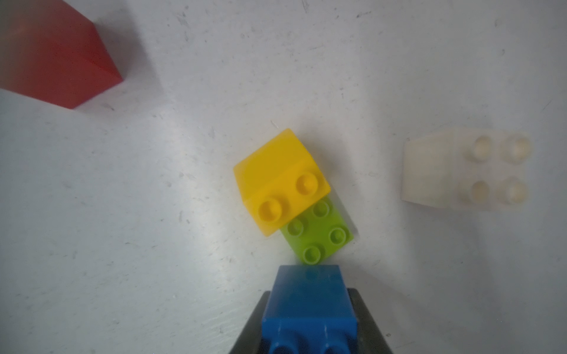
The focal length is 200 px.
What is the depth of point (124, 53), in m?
0.101
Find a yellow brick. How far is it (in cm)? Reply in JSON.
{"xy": [279, 177], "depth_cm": 8.1}
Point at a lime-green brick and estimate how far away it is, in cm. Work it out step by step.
Position in the image: (322, 236)
Edges: (293, 250), (341, 216)
Apparent span = √((341 - 293)² + (250 - 216)²) = 59 px
True span ≈ 2.9 cm
Distance from the camera = focal length × true span / apparent span = 200 × 2.9 / 59 = 9.8 cm
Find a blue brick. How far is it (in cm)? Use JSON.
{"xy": [308, 291], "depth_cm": 8.2}
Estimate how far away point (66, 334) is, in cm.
10.8
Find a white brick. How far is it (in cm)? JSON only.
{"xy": [460, 171], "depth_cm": 7.9}
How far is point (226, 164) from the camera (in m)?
0.107
